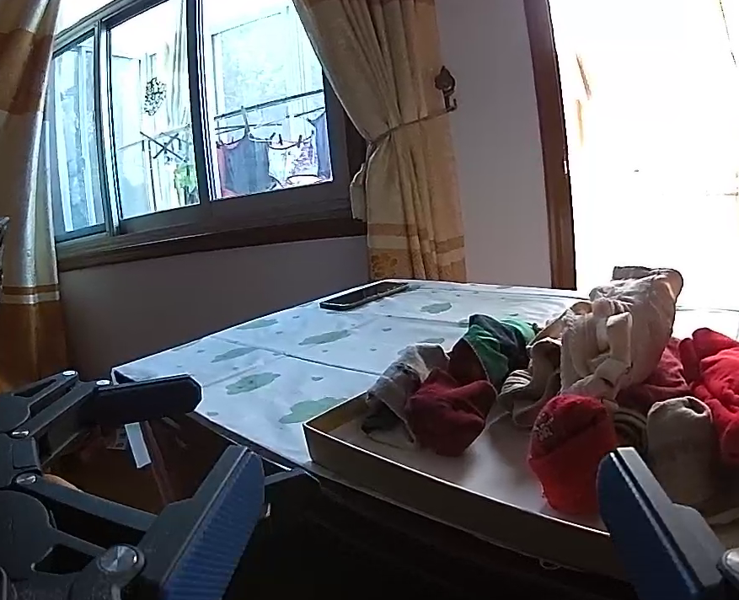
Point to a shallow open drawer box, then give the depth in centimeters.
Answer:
(422, 484), 28.1 centimeters

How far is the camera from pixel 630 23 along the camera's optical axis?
2.156 m

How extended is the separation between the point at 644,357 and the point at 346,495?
219mm

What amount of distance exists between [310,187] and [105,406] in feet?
4.510

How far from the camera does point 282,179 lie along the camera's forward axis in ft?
5.384

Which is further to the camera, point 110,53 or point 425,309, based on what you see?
point 110,53

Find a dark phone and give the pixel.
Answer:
(362, 294)

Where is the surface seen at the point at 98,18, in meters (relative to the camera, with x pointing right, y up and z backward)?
(-1.171, 1.168, -1.722)

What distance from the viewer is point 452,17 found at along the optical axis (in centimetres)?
123.7

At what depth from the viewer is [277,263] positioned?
1526 mm

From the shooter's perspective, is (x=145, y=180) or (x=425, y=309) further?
(x=145, y=180)

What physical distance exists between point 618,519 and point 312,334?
632mm

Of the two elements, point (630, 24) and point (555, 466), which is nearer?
point (555, 466)

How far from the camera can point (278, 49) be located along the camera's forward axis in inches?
60.23

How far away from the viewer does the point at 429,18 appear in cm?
123.1

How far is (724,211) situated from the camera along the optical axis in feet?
7.443

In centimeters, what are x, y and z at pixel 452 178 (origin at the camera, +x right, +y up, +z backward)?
(21.5, 32.4, -133.5)

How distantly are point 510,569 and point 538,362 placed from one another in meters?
0.160

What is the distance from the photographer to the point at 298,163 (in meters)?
1.603
